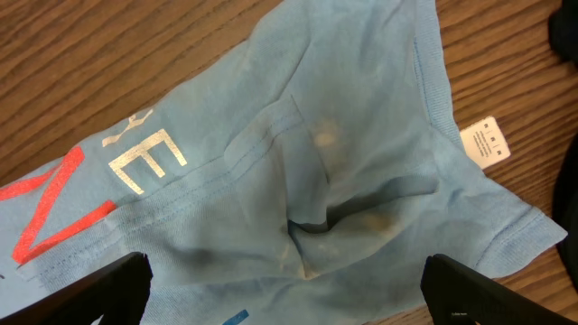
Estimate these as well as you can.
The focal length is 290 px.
Q1. I need the white label at the cloth at (290,181). Do I move it left or right in the picture?
A1. Left

Q2. If the gripper moves 3.5 cm forward, will its fingertips undershoot the cloth at (290,181)? True or false?
A2. True

